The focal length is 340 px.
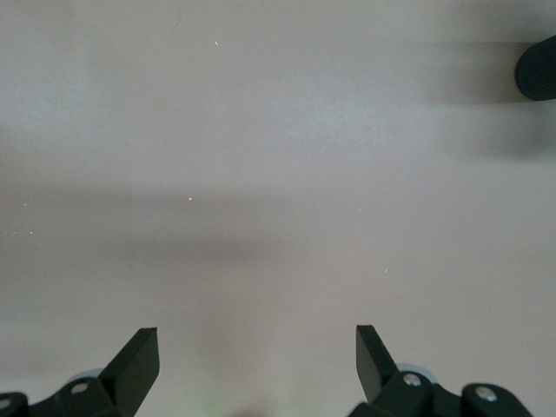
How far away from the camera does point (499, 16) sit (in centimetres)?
55.5

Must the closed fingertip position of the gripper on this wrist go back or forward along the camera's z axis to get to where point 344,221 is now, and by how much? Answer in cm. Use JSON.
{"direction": "forward", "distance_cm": 45.7}

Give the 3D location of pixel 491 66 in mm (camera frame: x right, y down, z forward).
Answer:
(361, -245, 569)

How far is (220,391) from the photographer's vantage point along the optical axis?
689 millimetres

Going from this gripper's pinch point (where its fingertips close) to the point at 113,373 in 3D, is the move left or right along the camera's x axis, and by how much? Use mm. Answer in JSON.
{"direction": "left", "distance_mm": 47}

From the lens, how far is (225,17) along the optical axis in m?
0.57

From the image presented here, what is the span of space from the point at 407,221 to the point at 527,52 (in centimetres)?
33.4

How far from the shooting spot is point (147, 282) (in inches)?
25.59

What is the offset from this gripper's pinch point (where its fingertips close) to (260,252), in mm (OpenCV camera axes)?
(-27, 20, 471)

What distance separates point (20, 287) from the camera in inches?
25.86

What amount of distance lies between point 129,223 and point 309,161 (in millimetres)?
357

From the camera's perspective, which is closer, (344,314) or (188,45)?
(188,45)

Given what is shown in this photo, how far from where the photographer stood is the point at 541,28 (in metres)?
0.56

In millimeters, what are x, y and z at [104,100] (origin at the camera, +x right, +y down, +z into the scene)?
(-311, -195, 592)

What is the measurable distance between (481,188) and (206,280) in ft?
1.76

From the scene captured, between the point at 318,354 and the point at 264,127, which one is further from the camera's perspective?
the point at 318,354

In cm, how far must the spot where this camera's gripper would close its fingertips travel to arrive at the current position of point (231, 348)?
55.9

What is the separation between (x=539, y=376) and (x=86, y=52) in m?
1.05

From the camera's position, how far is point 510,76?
570mm

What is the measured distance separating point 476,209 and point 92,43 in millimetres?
743

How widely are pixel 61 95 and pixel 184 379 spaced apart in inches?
23.32

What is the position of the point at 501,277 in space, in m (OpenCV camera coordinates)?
(0.421, 0.129, 0.633)

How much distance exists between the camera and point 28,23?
57.2cm

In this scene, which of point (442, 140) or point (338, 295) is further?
point (338, 295)

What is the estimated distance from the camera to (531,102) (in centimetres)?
57.7
